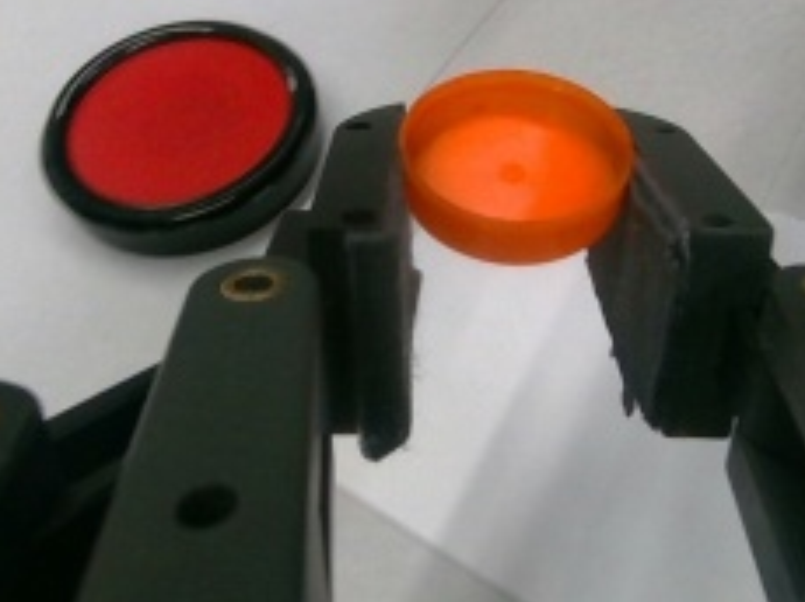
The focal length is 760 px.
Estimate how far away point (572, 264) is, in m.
0.18
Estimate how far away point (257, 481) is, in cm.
5.1
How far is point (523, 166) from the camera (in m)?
0.09
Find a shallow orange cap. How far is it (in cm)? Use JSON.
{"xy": [516, 145], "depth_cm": 8.8}
